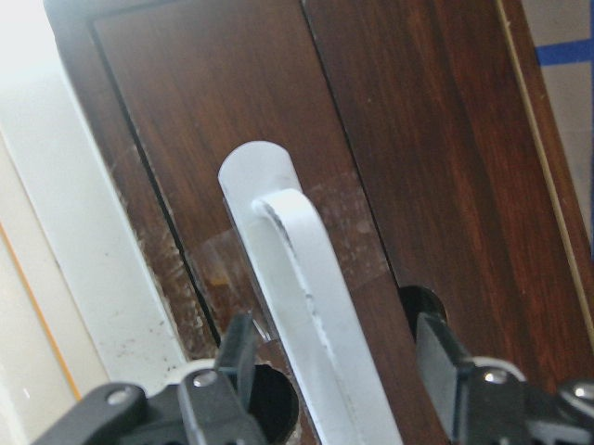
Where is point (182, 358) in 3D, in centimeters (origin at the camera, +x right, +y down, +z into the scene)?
(-4.7, 5.3, 16.6)

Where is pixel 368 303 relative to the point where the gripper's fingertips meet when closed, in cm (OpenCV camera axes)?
(1.6, -0.3, 2.7)

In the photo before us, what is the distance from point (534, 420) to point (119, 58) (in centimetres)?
16.5

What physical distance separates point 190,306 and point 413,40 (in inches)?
5.78

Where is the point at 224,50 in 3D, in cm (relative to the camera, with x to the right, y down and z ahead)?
(-3.0, -6.5, 16.5)

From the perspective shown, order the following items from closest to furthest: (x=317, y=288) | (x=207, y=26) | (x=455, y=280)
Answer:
(x=317, y=288)
(x=207, y=26)
(x=455, y=280)

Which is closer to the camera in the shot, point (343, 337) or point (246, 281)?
point (343, 337)

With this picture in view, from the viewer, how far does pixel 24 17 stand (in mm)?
147

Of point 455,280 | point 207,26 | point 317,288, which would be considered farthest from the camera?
point 455,280

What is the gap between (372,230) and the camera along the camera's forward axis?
0.610ft

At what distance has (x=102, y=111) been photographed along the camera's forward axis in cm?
15.2

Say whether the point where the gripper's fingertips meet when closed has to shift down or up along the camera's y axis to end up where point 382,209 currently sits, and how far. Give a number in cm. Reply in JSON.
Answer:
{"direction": "up", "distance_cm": 4.3}

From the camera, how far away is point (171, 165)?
15.9 cm

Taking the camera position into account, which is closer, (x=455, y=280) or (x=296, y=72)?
(x=296, y=72)

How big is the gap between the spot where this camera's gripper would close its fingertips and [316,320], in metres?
0.018

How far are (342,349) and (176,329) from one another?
0.202 ft

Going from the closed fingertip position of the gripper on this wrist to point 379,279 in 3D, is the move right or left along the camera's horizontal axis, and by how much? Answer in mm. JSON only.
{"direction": "right", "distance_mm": 21}

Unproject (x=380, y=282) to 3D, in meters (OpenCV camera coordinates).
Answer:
(0.033, 0.027, 0.188)

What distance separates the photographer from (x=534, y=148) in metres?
0.212

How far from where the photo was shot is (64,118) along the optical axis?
0.151 metres

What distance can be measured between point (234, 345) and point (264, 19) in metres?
0.123

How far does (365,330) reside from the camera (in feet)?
0.609

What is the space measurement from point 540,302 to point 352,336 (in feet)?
0.405

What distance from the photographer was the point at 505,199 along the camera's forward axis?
20.8 cm

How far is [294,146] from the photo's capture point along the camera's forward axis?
17.4 cm

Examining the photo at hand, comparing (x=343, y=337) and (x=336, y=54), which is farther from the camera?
(x=336, y=54)
